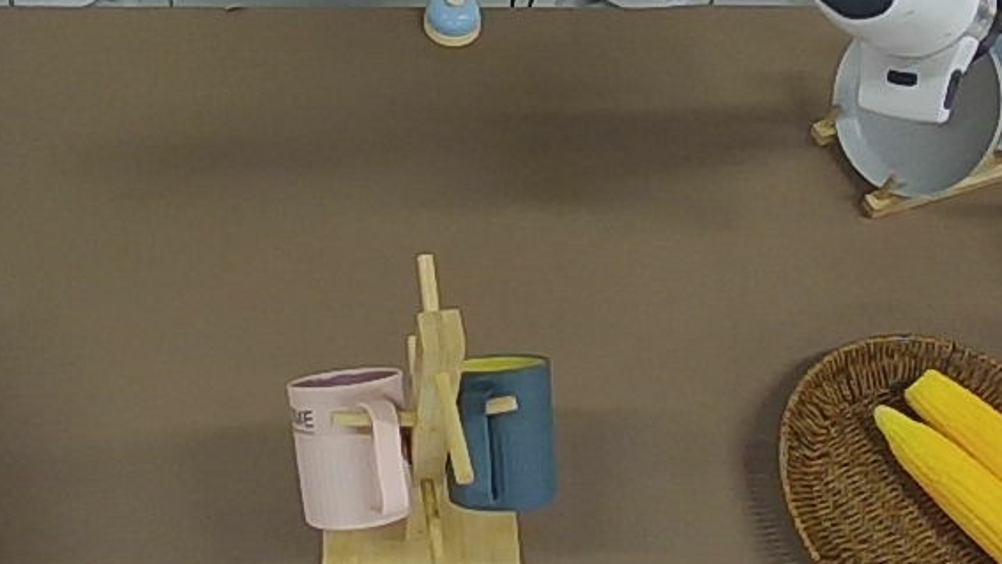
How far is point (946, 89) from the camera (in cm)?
82.0
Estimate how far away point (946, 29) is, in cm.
78.2
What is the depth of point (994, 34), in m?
0.859
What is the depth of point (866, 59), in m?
0.856
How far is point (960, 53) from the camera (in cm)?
81.0
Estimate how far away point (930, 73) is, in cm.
82.3
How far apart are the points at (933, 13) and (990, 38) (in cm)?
16.4
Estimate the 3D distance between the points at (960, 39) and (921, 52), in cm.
2.8
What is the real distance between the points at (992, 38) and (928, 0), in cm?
18.1
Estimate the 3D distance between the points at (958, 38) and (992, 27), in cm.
7.3
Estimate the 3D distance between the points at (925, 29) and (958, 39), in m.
0.069
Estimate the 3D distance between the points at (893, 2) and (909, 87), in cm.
14.5
